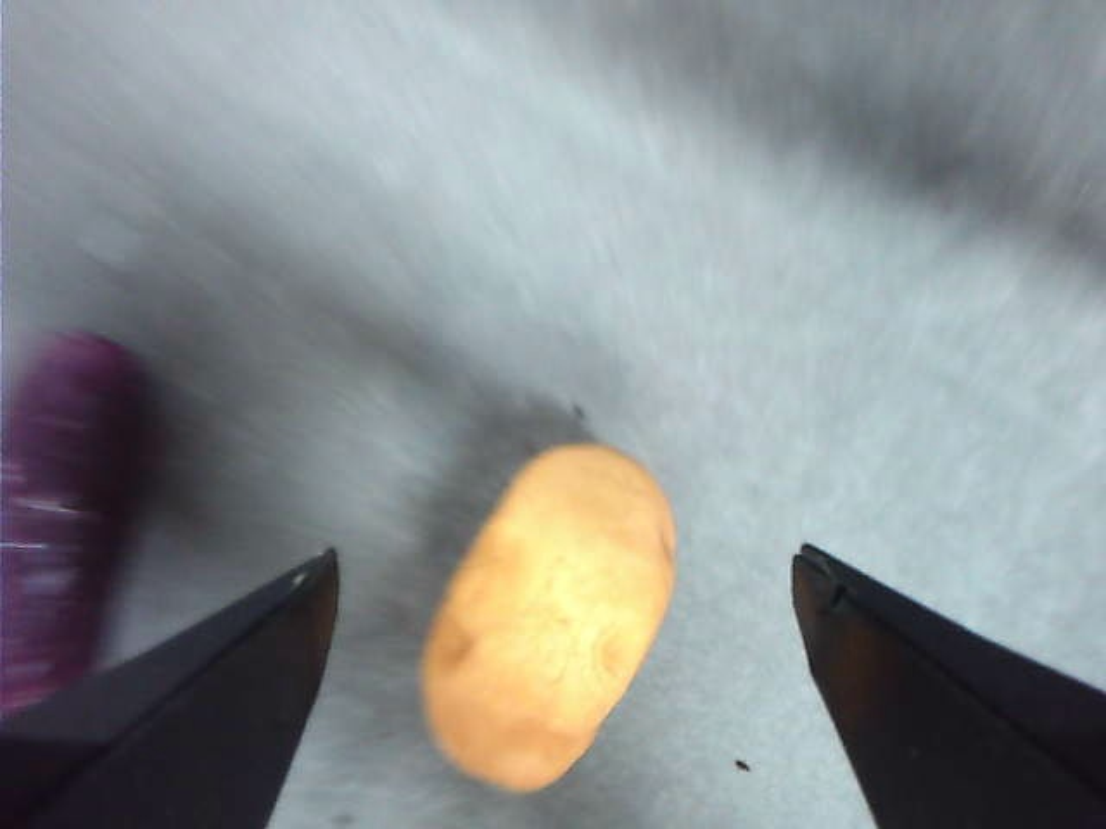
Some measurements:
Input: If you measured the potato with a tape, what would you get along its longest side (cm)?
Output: 9.1 cm.
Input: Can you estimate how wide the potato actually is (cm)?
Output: 5.3 cm.
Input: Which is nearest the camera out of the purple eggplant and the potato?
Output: The potato.
